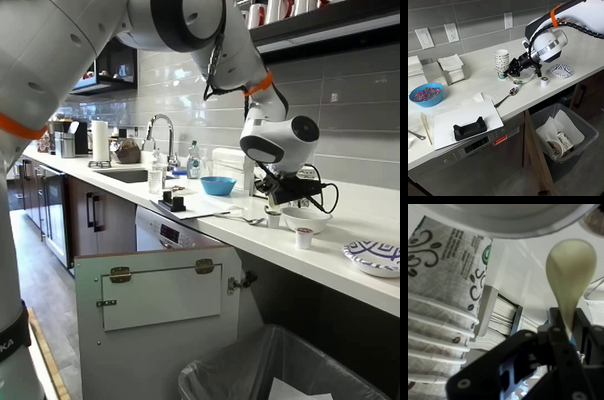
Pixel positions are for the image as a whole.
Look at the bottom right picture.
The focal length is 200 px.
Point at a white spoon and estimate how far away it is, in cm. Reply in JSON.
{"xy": [571, 263], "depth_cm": 15.3}
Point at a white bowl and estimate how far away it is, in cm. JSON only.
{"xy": [516, 223], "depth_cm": 13.5}
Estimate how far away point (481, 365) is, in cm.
9.4
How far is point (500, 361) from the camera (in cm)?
9.7
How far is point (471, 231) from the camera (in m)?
0.15
